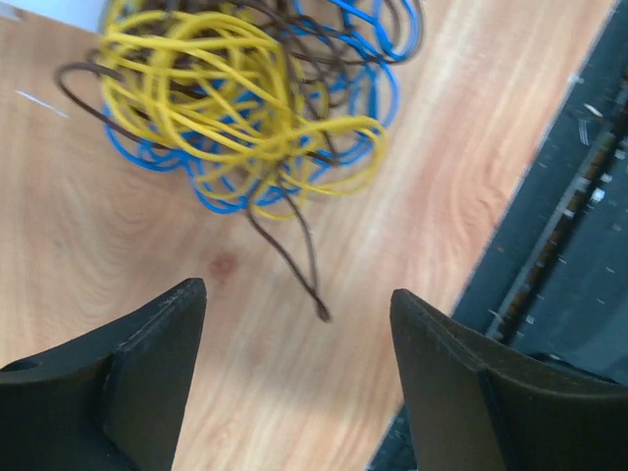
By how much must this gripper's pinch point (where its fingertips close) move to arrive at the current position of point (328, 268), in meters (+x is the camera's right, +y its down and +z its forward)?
(0.013, -0.004, 0.057)

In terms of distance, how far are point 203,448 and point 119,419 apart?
0.557ft

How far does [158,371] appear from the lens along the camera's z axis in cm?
10.0

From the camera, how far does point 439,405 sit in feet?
0.312

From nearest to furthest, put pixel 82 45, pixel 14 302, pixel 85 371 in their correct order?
pixel 85 371 < pixel 82 45 < pixel 14 302

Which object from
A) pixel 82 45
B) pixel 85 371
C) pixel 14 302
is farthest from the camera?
pixel 14 302

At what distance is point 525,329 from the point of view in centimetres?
22.4

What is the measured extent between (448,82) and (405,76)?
0.020 m

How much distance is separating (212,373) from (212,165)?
0.348 ft

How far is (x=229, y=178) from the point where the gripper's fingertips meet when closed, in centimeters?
6.6

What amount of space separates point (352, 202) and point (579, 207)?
4.52 inches

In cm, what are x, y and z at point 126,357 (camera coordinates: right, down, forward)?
(-3.7, 2.4, 8.1)

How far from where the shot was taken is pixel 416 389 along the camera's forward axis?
0.368 feet

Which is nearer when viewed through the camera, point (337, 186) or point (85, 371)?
point (85, 371)

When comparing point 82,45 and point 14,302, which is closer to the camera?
point 82,45

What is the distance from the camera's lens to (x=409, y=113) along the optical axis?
7.49 inches

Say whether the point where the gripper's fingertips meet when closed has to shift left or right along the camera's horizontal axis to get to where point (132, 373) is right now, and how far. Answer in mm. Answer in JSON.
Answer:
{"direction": "left", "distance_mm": 31}

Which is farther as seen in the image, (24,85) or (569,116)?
(569,116)

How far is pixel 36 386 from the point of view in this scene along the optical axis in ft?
0.175

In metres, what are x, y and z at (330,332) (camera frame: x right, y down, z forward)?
(0.008, 0.049, 0.214)

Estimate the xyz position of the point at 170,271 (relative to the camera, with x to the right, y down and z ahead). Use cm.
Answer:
(-6.9, 1.7, 19.9)

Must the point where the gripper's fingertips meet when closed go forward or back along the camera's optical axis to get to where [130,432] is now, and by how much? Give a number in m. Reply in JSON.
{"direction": "back", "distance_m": 0.065}

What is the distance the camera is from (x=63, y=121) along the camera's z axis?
0.178 metres

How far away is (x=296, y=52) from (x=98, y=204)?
11.0cm

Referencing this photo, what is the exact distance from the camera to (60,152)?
0.182m

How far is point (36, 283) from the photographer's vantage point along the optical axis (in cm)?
19.5

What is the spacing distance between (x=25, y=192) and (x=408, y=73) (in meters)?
0.179
